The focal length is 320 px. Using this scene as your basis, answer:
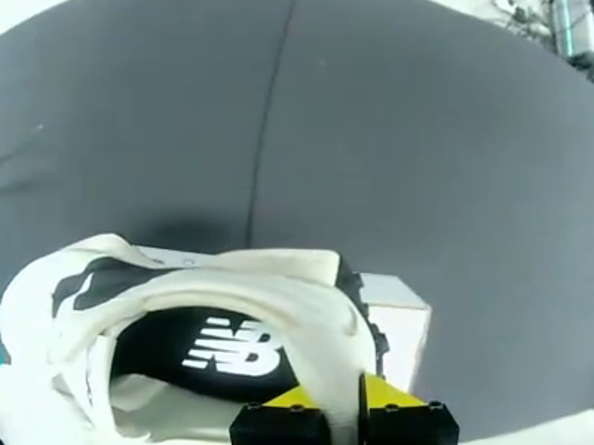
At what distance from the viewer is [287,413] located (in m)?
0.084

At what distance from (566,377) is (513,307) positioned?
0.270 m

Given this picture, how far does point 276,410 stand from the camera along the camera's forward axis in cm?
8.5

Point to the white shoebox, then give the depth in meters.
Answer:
(400,319), 0.265 meters

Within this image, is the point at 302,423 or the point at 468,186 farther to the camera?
the point at 468,186

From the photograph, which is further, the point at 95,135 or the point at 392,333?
the point at 95,135

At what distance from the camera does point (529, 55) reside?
0.330 metres

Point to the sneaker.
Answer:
(168, 338)

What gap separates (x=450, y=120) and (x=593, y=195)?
30.8 cm

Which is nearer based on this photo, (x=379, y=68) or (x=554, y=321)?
(x=379, y=68)

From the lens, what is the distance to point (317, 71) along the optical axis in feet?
1.120

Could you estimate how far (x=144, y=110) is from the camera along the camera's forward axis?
0.347m

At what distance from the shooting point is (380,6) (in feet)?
1.082

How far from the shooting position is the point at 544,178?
1.146ft

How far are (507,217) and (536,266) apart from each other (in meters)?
0.101

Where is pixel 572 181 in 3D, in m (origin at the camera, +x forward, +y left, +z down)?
(0.349, -0.422, -0.080)

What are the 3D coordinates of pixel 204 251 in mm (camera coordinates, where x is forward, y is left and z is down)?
(363, 112, 32)

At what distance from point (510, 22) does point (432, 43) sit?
4.097ft

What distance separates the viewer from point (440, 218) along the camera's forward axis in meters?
0.358
